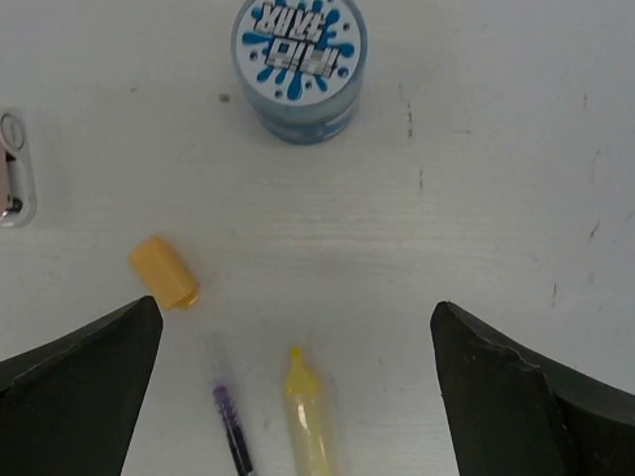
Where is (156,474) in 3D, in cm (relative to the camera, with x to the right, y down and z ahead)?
(-9.7, 14.3, 29.9)

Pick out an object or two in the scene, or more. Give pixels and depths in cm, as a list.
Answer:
- blue-white tub (300, 55): 23.8 cm

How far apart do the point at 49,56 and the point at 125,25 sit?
5.0 cm

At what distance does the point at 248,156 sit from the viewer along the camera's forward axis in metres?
0.31

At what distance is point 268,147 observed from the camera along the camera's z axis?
0.31 meters

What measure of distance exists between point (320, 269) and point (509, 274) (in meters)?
0.11

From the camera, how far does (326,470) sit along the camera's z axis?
286 mm

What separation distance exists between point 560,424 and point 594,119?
0.928ft

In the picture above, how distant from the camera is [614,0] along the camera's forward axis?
30.7 cm

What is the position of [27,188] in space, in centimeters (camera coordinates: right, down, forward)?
(-17.2, -2.9, 30.0)

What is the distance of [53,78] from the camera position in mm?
309

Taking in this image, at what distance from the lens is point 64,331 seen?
11.95 inches

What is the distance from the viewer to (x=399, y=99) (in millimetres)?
307

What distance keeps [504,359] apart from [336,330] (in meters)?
0.21

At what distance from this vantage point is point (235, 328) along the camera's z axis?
302 mm
